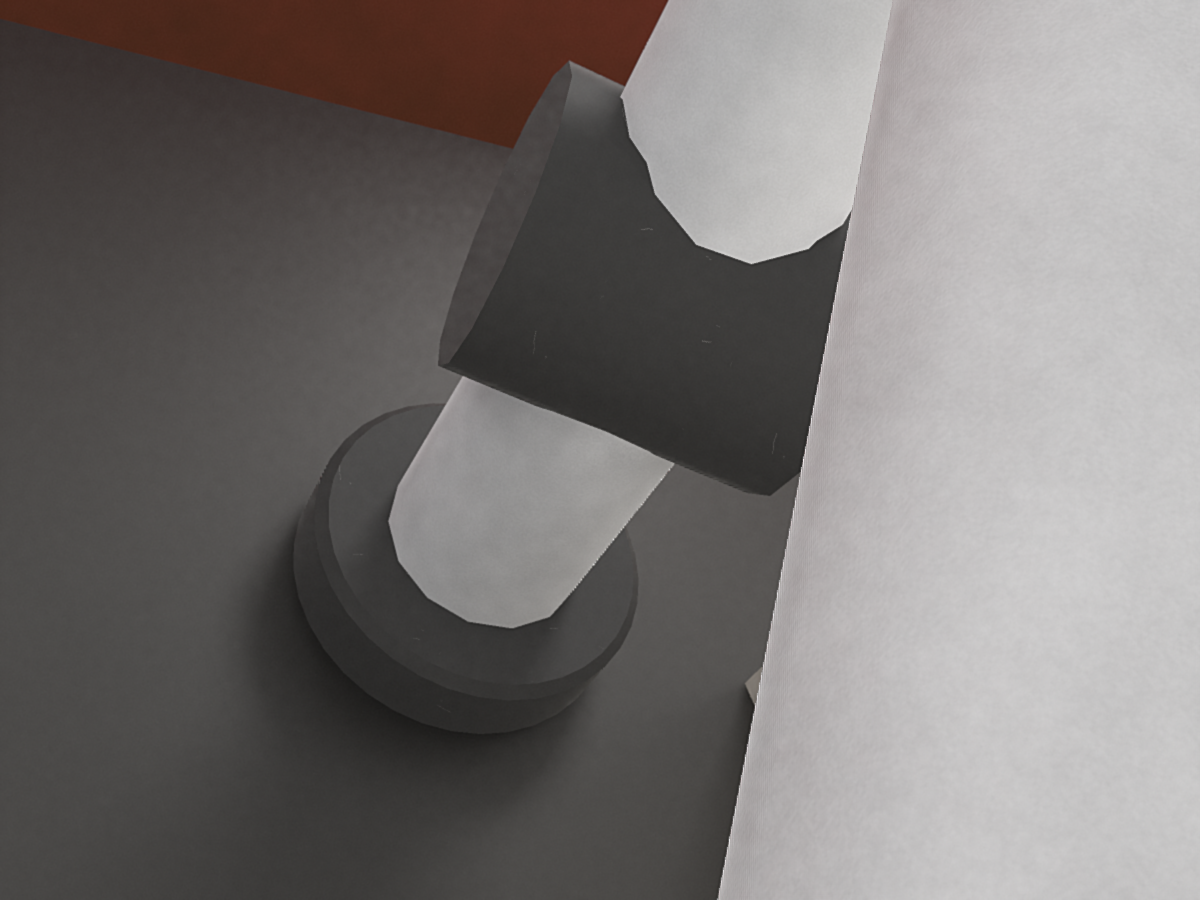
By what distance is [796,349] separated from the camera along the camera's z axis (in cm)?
45.7

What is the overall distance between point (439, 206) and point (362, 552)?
224 mm

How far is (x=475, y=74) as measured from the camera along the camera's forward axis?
3.391 feet

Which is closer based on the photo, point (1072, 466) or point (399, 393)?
point (1072, 466)

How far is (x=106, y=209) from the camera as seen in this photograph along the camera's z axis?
0.661m

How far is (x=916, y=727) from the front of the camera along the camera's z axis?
0.167m

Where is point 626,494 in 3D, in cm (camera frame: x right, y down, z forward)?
(0.9, 1.4, 52.4)

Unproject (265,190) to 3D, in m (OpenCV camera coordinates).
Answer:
(-0.144, -0.112, 0.704)

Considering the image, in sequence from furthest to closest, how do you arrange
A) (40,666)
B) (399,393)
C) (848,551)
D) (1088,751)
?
(399,393)
(40,666)
(848,551)
(1088,751)

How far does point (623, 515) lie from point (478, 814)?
0.123 metres

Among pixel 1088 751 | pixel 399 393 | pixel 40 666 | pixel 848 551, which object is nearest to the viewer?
pixel 1088 751

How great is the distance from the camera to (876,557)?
0.601 ft

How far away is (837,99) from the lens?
16.84 inches

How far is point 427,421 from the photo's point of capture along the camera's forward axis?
62.2cm

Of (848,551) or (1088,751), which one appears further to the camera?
(848,551)

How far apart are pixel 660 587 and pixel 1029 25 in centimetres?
46.9

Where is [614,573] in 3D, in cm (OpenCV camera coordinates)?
(0.5, 4.7, 61.7)

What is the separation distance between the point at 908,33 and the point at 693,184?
207mm

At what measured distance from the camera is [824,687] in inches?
7.07

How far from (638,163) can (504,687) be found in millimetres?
206

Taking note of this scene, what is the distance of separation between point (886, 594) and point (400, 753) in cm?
42.0

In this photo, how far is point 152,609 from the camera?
56.7 cm
